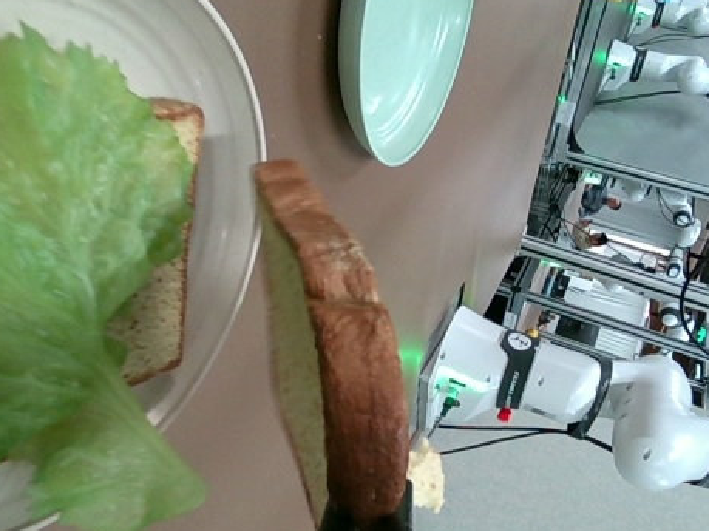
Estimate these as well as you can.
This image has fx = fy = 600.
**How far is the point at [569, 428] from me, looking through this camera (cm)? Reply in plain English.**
The estimated depth of the point at [569, 428] from the camera is 93.3 centimetres.

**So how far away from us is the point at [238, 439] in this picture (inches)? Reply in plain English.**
The range from the camera to the point at [238, 439] is 16.0 inches.

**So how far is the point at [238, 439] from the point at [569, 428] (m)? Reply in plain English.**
The straight-line distance between the point at [238, 439] and the point at [569, 428] is 0.691 metres.

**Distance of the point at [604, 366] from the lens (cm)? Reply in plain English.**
In camera coordinates, the point at [604, 366] has a depth of 88.8 centimetres.

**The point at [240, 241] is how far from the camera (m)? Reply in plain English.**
The camera sees the point at [240, 241] at a depth of 0.298 metres.

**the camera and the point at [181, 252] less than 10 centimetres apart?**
no

